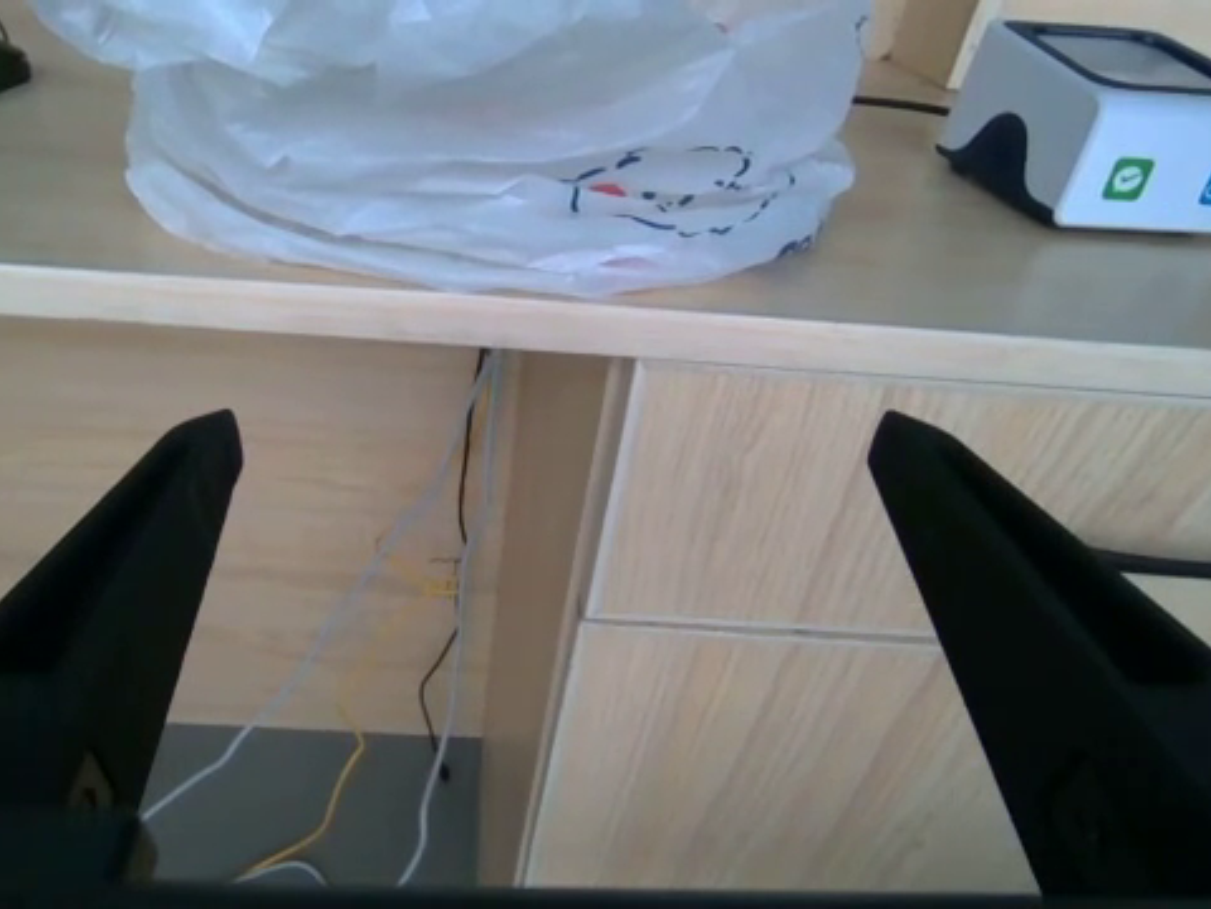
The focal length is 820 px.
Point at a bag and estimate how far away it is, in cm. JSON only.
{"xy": [561, 147], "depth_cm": 23.8}
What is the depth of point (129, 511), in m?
0.102
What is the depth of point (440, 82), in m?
0.219
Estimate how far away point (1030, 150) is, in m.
0.364
